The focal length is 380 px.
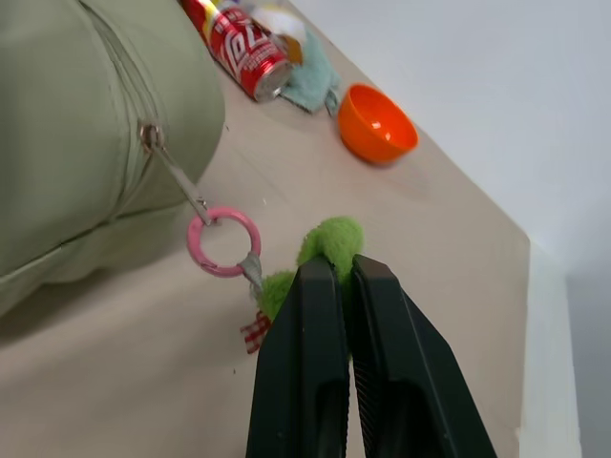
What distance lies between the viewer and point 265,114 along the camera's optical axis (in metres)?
0.410

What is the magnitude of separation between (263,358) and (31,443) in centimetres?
15.8

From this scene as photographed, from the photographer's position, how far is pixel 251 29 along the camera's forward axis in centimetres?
38.5

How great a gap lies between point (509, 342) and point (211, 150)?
389 mm

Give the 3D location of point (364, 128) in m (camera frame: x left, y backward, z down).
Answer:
(-0.069, -0.421, -0.112)

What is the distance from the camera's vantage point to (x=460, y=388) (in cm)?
6.2

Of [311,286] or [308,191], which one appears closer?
[311,286]

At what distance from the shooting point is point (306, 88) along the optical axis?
0.463 meters

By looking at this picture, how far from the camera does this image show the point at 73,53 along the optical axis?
0.122 metres

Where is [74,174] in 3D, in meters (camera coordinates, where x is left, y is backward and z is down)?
(0.076, -0.125, -0.018)

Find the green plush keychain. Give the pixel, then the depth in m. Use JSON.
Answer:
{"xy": [326, 246], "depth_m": 0.093}

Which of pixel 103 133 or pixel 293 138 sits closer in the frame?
pixel 103 133

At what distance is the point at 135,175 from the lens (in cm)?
14.2

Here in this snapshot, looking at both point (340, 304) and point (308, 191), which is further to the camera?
point (308, 191)

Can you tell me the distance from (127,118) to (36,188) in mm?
37

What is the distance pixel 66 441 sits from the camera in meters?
0.164

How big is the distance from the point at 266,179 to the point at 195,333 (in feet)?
0.548

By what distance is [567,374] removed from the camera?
0.438 meters
